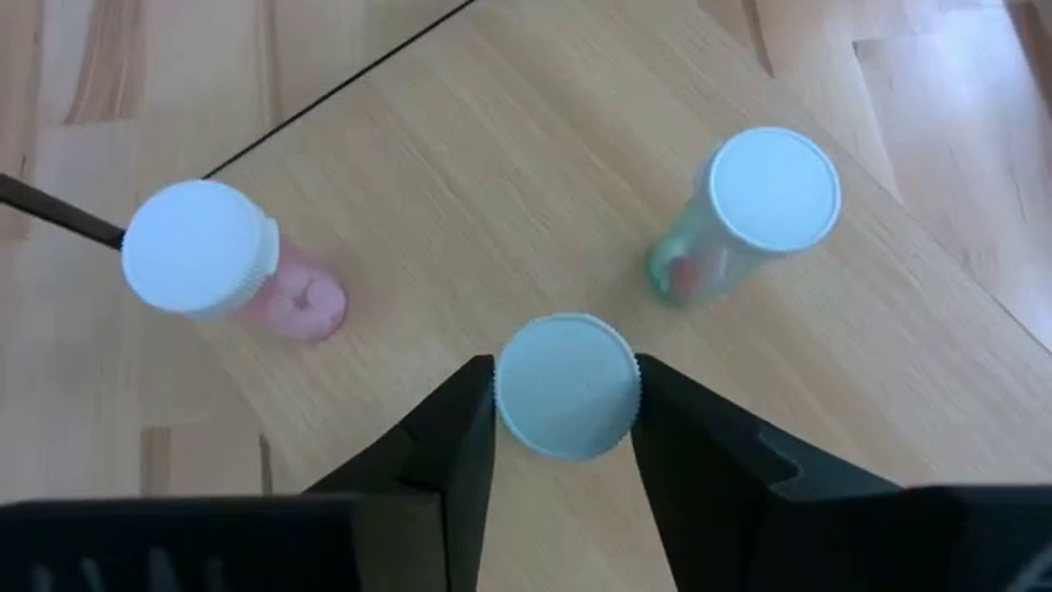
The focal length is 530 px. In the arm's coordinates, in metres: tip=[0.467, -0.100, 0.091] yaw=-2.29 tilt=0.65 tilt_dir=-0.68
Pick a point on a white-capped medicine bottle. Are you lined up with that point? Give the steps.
White-capped medicine bottle: at (566, 383)
Going straight down, the gripper lands at: (573, 380)
Error right in the picture ≈ -0.003 m
Error up in the picture ≈ -0.003 m
Picture right, in the arm's axes = (cos(yaw), sin(yaw)) = (cos(-2.29), sin(-2.29)) = (-0.659, -0.752)
Picture up, in the arm's axes = (-sin(yaw), cos(yaw)) = (0.752, -0.659)
Move = error right * picture right + error up * picture up = -0.003 * (-0.659, -0.752) + (-0.003) * (0.752, -0.659) = (0.000, 0.004) m
Goal = tip + move = (0.467, -0.100) + (0.000, 0.004) = (0.467, -0.096) m
Distance to move = sqrt(0.000^2 + 0.004^2) = 0.004 m
Lined up (within 0.02 m)? 0.004 < 0.02, so yes
